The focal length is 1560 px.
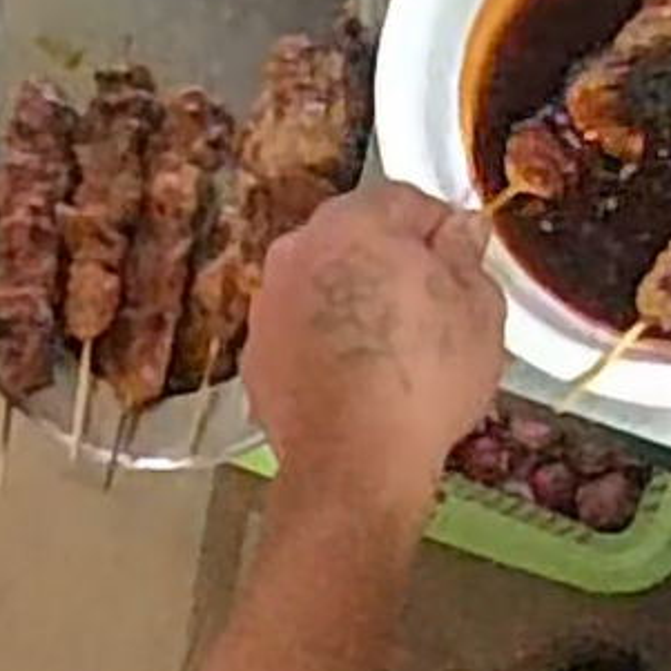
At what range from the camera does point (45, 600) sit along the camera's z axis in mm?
1469

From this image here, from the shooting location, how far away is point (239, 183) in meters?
0.72

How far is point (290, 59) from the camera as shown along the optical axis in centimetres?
71.1

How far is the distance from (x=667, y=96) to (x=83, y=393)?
288 millimetres

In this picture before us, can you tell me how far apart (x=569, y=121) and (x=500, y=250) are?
5.8 centimetres

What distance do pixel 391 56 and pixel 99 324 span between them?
0.18m

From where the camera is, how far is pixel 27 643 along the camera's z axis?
1472 mm

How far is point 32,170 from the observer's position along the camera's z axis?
736mm

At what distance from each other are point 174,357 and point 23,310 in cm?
7.3

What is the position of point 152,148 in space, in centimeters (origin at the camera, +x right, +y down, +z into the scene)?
(-8.3, -8.5, 73.0)

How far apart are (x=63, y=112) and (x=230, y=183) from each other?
0.288ft

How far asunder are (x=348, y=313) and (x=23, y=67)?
312mm

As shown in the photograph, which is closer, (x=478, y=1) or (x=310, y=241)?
(x=310, y=241)

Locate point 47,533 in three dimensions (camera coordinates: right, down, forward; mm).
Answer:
(-268, 186, 1470)

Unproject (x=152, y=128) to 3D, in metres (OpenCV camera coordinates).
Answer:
(-0.083, -0.094, 0.733)

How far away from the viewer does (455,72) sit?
665 millimetres

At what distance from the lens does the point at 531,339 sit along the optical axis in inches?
24.75

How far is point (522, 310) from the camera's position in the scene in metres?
0.63

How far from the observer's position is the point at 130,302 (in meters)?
0.71
